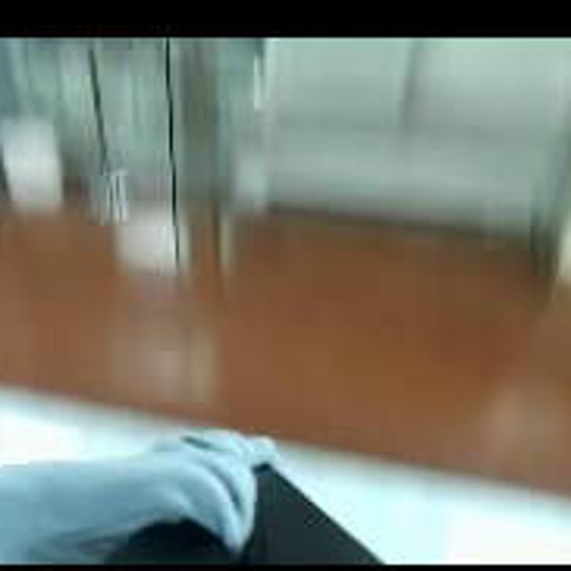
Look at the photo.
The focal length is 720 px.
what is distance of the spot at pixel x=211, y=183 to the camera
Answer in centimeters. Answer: 132.0 centimeters from the camera.
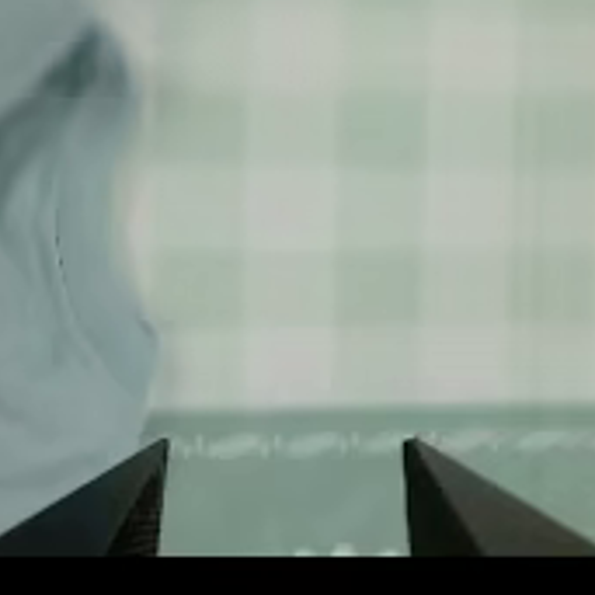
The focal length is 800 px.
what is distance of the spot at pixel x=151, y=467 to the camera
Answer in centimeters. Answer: 17.3 centimeters from the camera.
